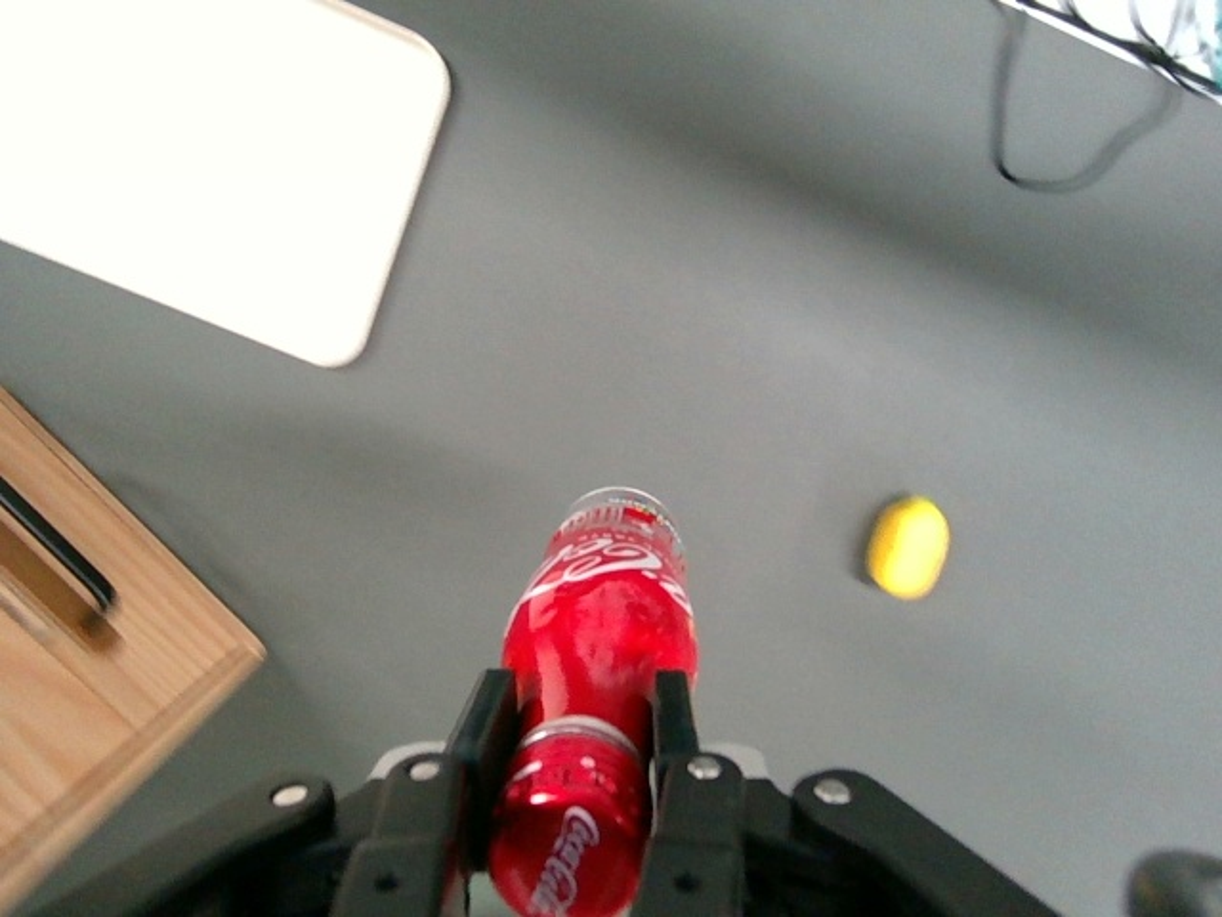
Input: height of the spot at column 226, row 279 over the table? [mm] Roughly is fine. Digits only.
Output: 0
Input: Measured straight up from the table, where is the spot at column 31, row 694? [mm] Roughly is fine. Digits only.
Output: 180
